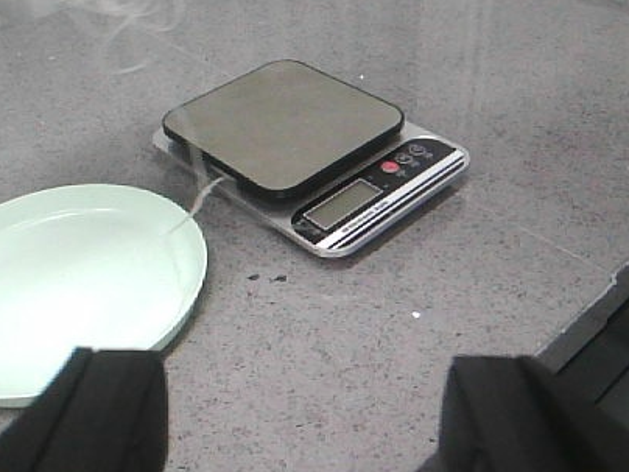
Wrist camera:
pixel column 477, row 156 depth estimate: 570 mm
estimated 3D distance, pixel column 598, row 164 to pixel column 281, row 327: 270 mm
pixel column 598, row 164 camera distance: 553 mm
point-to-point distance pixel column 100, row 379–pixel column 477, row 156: 498 mm
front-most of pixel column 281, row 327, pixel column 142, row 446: pixel column 142, row 446
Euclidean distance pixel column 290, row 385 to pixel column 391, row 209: 141 mm
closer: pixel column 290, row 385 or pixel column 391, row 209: pixel column 290, row 385
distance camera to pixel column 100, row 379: 102 mm
